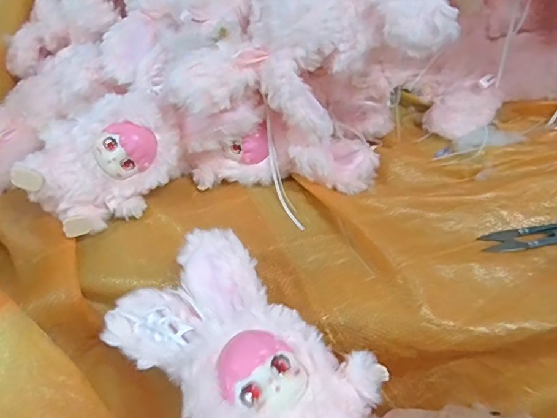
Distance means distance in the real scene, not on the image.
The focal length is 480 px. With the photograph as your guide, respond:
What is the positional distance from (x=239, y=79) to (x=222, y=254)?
0.529 ft

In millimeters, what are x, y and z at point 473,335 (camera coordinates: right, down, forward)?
(150, 97, 368)

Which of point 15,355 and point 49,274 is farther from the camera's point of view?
point 49,274

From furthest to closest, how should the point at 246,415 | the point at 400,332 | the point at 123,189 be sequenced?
the point at 123,189, the point at 400,332, the point at 246,415

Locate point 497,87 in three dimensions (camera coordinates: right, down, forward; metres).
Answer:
(0.239, -0.132, 0.523)

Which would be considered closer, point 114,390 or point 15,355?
point 15,355

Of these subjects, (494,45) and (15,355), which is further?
(494,45)

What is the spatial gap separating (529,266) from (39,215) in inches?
18.00

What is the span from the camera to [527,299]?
383 mm

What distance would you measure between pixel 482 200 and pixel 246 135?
0.229 meters

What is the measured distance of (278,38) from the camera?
1.383 feet

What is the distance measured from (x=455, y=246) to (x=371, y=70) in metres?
0.223

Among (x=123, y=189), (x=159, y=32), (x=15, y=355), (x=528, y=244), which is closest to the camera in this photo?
(x=15, y=355)

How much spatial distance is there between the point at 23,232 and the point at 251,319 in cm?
27.3

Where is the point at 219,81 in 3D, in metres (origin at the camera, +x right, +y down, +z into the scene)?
(-0.051, -0.110, 0.415)

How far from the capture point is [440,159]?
1.616ft

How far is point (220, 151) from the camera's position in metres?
0.482

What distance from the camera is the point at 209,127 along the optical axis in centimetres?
45.5

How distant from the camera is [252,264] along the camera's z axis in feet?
1.203

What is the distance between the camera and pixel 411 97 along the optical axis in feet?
1.826

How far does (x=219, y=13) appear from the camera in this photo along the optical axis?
1.487ft

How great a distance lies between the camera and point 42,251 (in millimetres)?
445

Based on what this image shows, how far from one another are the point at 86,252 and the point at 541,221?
1.374 ft
